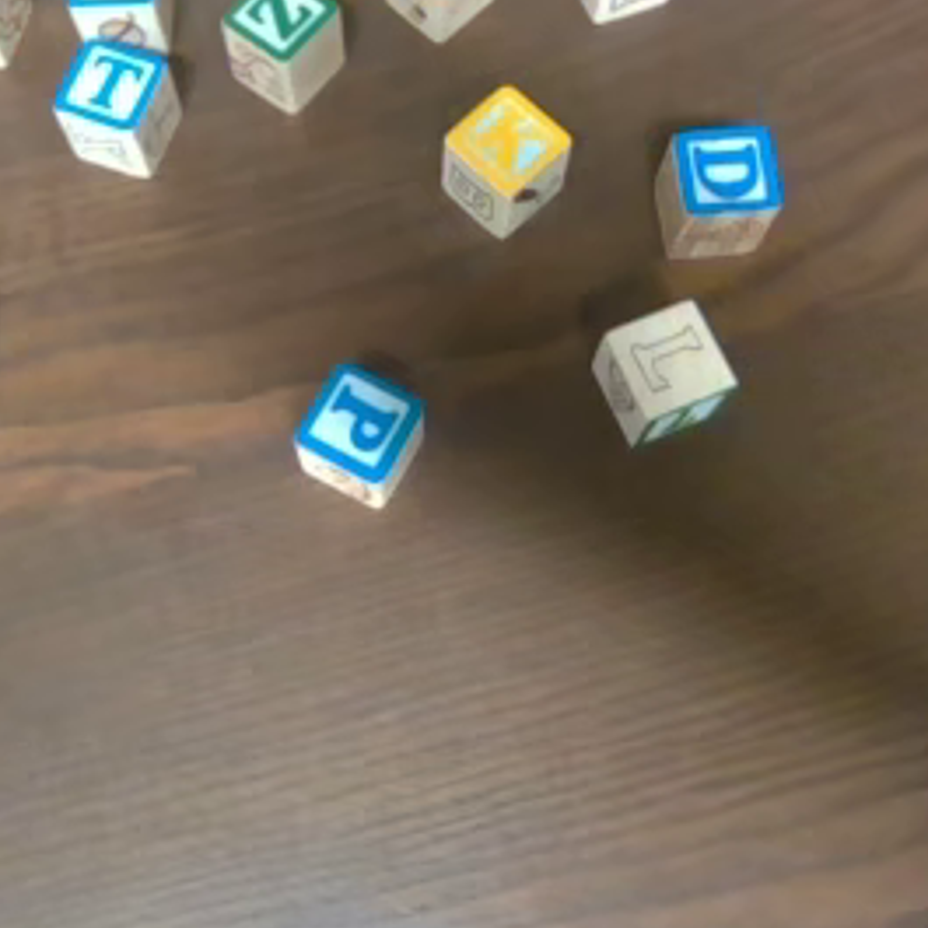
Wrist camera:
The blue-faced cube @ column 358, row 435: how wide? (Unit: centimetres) 3.4cm
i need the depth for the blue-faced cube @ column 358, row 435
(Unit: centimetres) 33.6cm
